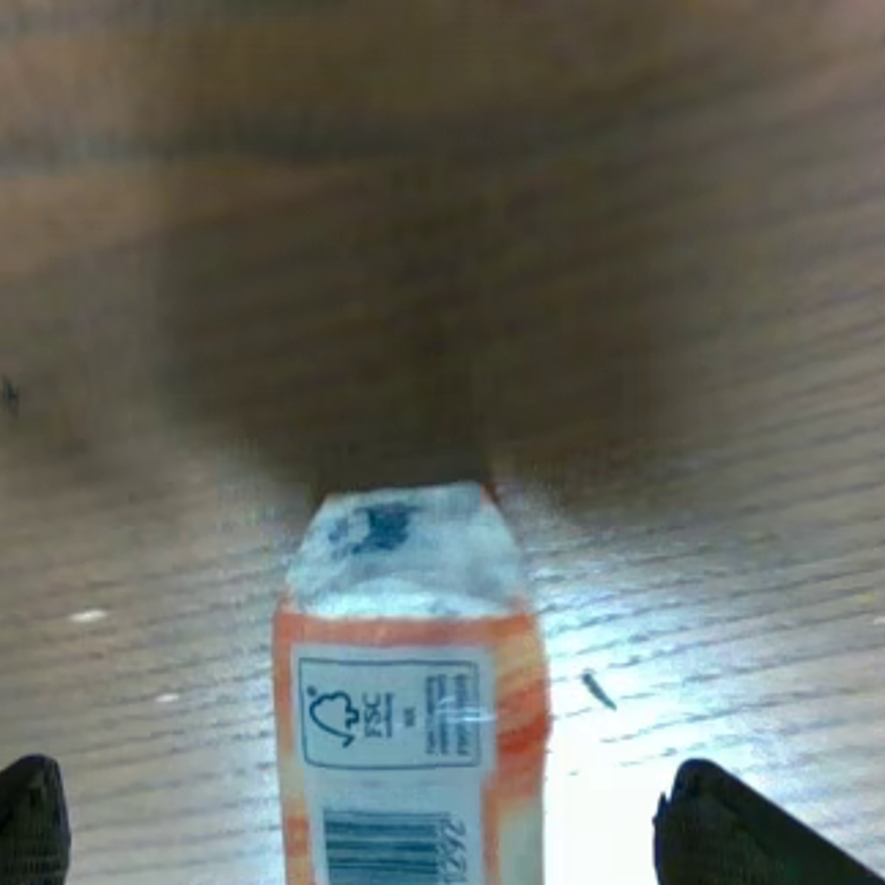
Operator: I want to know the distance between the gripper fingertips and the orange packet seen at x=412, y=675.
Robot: About 0.9 inches
